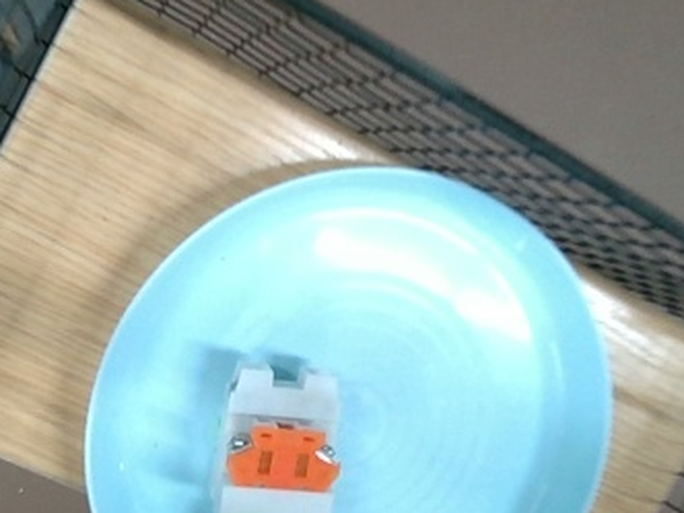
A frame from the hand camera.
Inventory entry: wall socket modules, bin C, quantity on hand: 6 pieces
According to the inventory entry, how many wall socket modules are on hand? 6 pieces
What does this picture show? A light blue plate on a wood-grained surface holds a white and orange plastic part, with dark mesh alongside.
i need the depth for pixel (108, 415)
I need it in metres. 0.248 m
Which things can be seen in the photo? Plate, plastic part with screws, wood-grained surface, dark mesh
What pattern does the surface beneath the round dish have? It has a streaky wood-grain pattern.
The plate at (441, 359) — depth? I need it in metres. 0.290 m
